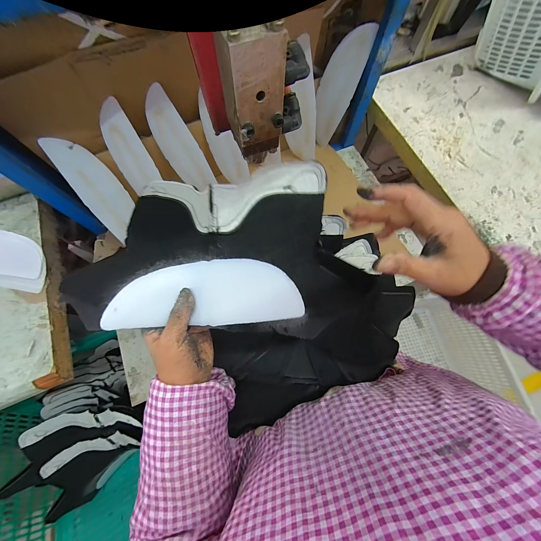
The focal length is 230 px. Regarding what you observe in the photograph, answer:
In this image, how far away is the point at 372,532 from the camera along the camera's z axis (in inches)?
5.85

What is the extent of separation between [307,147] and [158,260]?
1.438 feet

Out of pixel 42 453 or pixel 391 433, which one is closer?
pixel 391 433

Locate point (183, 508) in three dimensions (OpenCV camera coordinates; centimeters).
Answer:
(-8.7, 23.8, 23.0)

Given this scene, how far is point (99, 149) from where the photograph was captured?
42.2cm

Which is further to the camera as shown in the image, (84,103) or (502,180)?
(502,180)

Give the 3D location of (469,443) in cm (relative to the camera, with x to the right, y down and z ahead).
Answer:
(15.8, 13.8, 18.3)

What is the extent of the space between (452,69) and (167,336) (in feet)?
2.875

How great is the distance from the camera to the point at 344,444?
0.741 ft

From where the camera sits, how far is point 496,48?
50.9 cm

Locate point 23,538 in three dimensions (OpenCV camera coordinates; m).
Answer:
(-0.550, 0.596, 0.511)

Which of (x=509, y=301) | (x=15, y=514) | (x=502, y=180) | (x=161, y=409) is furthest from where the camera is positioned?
(x=15, y=514)

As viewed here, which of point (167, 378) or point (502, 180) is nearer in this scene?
point (167, 378)

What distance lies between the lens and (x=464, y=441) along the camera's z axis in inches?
7.33

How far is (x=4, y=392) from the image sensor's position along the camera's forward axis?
1.215 ft

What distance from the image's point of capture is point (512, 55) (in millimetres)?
494

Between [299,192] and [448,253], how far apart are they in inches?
5.98

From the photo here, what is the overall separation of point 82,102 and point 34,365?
433mm

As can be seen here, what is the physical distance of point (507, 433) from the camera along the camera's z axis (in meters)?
0.176

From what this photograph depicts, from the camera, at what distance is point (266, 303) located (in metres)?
0.234

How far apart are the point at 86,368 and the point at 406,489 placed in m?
0.810

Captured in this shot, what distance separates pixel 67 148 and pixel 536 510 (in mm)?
655

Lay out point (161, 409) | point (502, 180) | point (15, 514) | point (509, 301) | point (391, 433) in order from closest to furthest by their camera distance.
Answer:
point (509, 301) < point (391, 433) < point (161, 409) < point (502, 180) < point (15, 514)
